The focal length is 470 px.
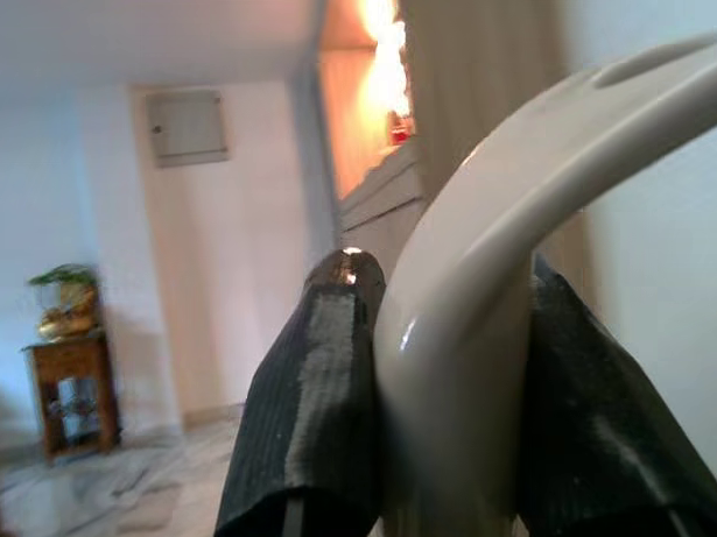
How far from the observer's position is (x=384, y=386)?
63mm

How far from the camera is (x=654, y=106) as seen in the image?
7.2 centimetres

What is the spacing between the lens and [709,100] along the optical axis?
0.227 feet

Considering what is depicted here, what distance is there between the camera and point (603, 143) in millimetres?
77

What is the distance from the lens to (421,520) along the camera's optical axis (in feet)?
0.212

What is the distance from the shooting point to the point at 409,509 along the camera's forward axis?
2.53 inches

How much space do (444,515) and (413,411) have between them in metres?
0.016

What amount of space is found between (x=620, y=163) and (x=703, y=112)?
0.013 metres

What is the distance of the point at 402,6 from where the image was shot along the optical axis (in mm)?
1020

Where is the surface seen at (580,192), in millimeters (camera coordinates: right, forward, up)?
(38, 81, 13)

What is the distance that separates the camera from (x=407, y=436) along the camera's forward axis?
6.2cm

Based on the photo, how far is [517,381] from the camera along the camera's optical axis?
2.40 inches

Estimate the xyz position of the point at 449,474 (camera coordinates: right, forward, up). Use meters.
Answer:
(0.012, 0.062, -0.027)

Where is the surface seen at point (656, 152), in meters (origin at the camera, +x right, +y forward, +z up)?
(0.050, 0.079, 0.020)
